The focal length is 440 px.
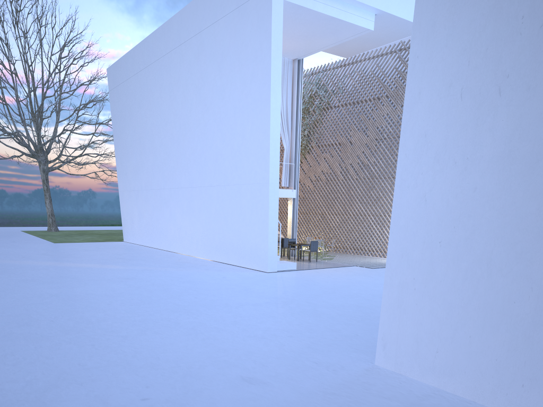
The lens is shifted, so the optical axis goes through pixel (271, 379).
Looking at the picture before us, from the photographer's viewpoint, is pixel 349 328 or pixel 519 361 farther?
pixel 349 328

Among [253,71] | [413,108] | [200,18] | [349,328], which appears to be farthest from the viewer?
[200,18]

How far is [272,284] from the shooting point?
20.4 feet

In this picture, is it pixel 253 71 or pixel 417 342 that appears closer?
pixel 417 342

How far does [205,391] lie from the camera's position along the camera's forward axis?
8.47ft

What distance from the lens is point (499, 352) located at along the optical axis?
92.1 inches

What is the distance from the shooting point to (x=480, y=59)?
2132 millimetres

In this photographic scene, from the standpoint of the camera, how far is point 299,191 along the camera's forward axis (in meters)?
11.5

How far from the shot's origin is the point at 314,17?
6.66 m

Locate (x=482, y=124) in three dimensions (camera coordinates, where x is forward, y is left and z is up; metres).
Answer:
(2.18, -1.06, 1.27)

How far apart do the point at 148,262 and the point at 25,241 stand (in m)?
6.30

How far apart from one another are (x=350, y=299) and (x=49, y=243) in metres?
10.1

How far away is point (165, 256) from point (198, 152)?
2202 millimetres

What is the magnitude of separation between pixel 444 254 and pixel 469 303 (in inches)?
12.5

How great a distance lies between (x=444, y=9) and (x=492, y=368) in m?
1.86

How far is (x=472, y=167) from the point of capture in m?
2.26

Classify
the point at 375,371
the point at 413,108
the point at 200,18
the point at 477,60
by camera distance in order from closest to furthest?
the point at 477,60 < the point at 413,108 < the point at 375,371 < the point at 200,18

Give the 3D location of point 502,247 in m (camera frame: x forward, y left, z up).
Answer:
(2.22, -1.18, 0.67)

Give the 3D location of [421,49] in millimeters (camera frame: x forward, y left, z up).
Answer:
(2362, -814, 1784)

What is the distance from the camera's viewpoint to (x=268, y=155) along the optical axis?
6.73m

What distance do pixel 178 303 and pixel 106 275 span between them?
2.49 metres

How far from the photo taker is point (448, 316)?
8.35 ft

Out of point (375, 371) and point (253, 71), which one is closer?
point (375, 371)
